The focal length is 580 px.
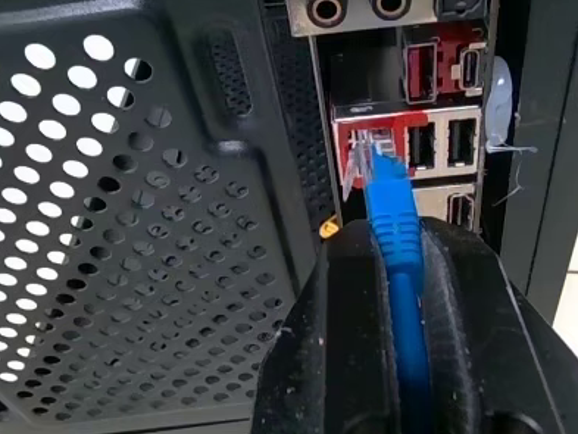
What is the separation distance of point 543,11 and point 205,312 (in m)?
0.11

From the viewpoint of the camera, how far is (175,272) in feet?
0.48

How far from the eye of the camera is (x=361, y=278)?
0.07 m

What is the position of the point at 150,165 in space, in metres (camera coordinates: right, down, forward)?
(-0.028, -0.011, 0.121)

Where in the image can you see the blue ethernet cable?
(389, 218)

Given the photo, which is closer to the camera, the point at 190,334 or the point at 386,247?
the point at 386,247

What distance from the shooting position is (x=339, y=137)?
0.12 meters

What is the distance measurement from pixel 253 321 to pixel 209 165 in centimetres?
5.5

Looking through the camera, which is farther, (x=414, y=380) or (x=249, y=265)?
(x=249, y=265)

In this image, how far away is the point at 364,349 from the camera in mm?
64

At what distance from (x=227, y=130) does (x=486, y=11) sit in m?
0.06

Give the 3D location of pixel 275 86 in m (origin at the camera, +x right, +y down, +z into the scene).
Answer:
(-0.002, -0.025, 0.112)

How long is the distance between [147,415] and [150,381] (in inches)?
0.78

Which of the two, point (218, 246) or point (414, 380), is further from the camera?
point (218, 246)

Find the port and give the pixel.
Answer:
(374,146)

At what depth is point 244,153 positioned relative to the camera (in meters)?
0.12

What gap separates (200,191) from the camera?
126 mm

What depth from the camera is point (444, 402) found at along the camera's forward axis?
6.7cm

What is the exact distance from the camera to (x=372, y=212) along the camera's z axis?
9.4 cm
